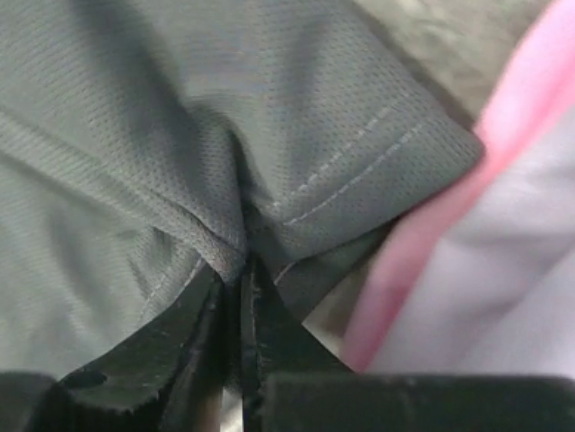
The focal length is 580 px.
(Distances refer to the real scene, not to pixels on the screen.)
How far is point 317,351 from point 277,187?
0.044 metres

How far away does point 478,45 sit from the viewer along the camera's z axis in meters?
0.119

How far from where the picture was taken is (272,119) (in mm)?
118

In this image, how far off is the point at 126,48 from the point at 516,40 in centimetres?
8.1

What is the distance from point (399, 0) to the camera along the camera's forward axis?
0.118m

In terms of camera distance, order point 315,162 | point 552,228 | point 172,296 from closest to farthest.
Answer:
point 552,228
point 315,162
point 172,296

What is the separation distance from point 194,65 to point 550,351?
87mm

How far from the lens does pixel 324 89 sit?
0.115 m

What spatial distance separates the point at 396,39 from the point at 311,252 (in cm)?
4.9

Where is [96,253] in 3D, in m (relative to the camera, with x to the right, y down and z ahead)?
(-0.052, 0.010, 0.155)

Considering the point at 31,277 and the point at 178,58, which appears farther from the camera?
the point at 31,277

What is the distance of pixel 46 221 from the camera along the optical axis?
15.4 cm

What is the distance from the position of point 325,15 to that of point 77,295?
0.102 meters

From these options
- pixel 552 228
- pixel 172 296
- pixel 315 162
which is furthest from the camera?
pixel 172 296

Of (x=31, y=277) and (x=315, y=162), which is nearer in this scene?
(x=315, y=162)

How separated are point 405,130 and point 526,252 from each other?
0.102 feet

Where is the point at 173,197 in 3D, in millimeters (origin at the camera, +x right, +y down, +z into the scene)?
(-25, -4, 124)

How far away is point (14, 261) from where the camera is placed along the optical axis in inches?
6.39

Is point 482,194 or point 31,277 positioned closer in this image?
point 482,194

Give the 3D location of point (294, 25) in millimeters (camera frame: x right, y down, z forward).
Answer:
(1, -37, 113)

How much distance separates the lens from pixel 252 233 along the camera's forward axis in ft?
0.429

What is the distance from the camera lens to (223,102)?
0.124 metres

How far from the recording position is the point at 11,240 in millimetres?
160
